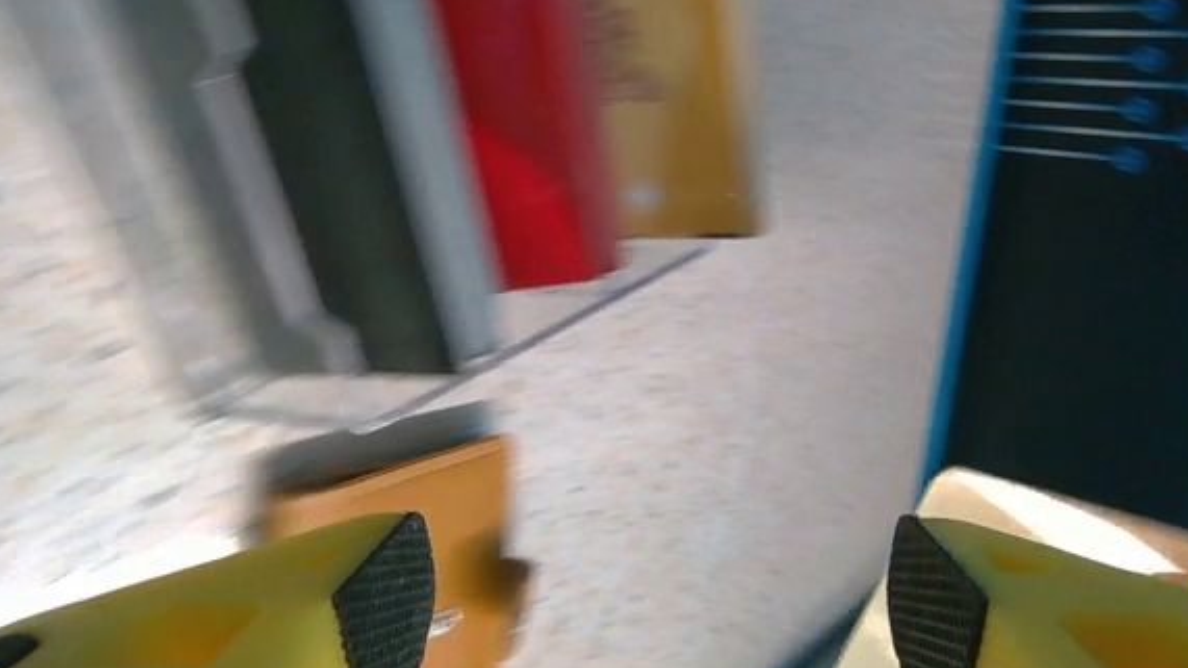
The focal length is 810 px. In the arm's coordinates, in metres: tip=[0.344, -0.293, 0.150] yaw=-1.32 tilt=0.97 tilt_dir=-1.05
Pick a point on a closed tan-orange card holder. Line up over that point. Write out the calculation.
Closed tan-orange card holder: at (475, 521)
Spot straight below the gripper: (143, 327)
Error right in the image: about 0.074 m
Error up in the image: about -0.078 m
Image right, in the arm's axes = (cos(yaw), sin(yaw)) = (cos(-1.32), sin(-1.32)) = (0.248, -0.969)
Image up, in the arm's axes = (-sin(yaw), cos(yaw)) = (0.969, 0.248)
Move = error right * image right + error up * image up = 0.074 * (0.248, -0.969) + (-0.078) * (0.969, 0.248) = (-0.057, -0.091) m
New position = tip + move = (0.344, -0.293) + (-0.057, -0.091) = (0.287, -0.384) m
Length of the move = sqrt((-0.057)^2 + (-0.091)^2) = 0.107 m
Lined up already (within 0.02 m)? 0.107 >= 0.02, so no
